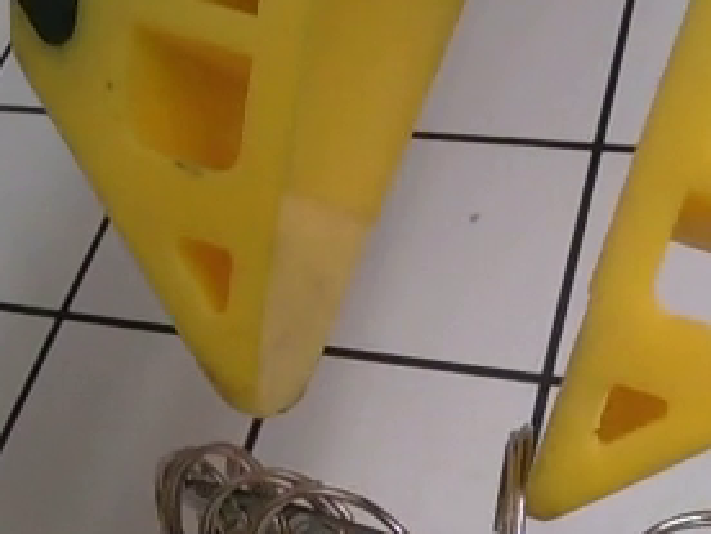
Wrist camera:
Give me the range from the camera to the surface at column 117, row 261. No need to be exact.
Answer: 0.43 meters
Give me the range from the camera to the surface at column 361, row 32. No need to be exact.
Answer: 0.09 meters
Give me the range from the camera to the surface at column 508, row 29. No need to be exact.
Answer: 0.43 meters
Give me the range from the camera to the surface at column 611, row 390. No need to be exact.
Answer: 0.08 meters
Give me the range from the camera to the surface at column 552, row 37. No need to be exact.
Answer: 0.42 meters
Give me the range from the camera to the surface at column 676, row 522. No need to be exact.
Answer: 0.30 meters
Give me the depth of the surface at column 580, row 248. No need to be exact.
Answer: 0.37 meters
